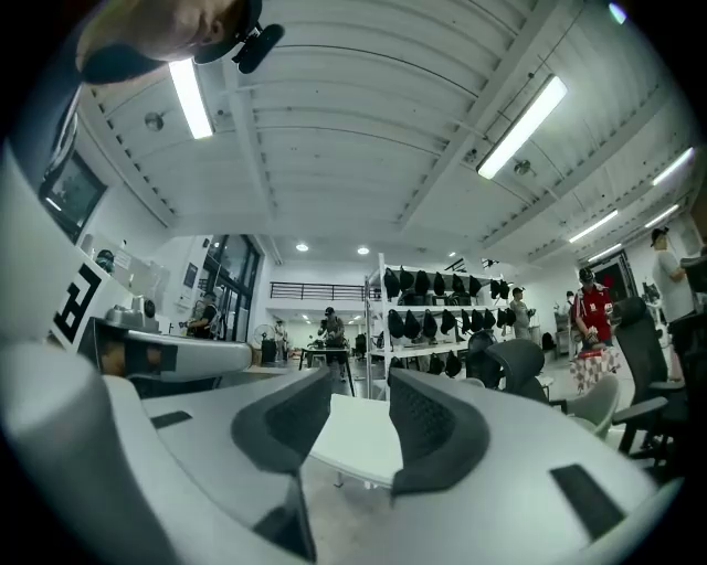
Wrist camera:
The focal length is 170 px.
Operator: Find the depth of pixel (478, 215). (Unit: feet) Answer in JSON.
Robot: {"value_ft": 7.4}
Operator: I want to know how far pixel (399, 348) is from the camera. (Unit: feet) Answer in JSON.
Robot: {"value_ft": 5.6}
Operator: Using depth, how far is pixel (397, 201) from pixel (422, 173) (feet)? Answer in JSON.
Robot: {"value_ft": 1.7}
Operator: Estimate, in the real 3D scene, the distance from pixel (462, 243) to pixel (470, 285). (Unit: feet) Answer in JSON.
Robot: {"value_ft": 4.9}
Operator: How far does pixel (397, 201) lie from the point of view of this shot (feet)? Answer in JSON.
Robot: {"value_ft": 6.9}
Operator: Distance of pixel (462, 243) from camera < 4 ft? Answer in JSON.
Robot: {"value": false}
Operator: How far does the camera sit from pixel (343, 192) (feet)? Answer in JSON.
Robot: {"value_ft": 6.4}
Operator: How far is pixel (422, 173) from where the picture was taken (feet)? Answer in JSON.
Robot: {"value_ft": 5.5}
